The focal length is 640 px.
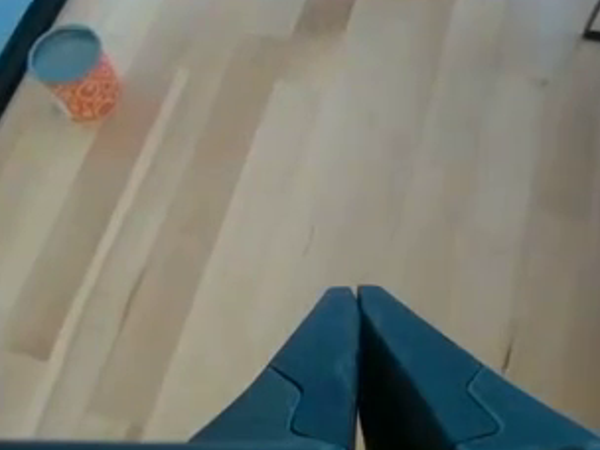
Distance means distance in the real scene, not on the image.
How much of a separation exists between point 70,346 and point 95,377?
0.113 feet

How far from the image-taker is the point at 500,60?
0.572m

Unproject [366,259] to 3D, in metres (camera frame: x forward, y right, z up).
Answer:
(0.506, 0.052, -0.027)

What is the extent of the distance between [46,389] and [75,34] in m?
0.300

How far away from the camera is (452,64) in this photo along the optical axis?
57.4cm

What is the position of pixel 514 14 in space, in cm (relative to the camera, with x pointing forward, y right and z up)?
(59.1, 19.9, 19.6)

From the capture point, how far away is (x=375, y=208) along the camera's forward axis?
1.715 feet

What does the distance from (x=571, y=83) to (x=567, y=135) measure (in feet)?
0.176

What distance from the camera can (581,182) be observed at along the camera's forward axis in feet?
1.700

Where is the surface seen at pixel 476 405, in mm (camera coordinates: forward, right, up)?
(66, 18, -18)

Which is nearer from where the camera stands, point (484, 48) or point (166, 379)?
point (166, 379)

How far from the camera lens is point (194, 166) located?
1.810ft

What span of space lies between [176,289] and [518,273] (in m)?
0.266

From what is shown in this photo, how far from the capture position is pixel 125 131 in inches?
22.54

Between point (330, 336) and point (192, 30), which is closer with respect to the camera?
point (330, 336)

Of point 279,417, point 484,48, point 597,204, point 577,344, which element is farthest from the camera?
point 484,48

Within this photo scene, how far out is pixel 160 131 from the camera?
570mm

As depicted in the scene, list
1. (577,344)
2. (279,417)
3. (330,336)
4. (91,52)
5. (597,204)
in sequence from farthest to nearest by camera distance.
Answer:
(91,52)
(597,204)
(577,344)
(330,336)
(279,417)

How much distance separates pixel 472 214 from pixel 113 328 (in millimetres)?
299

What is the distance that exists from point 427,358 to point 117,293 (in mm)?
464

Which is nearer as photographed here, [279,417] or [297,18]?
[279,417]

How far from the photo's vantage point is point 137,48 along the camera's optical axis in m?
0.609

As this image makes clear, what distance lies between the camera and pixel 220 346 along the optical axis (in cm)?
48.8
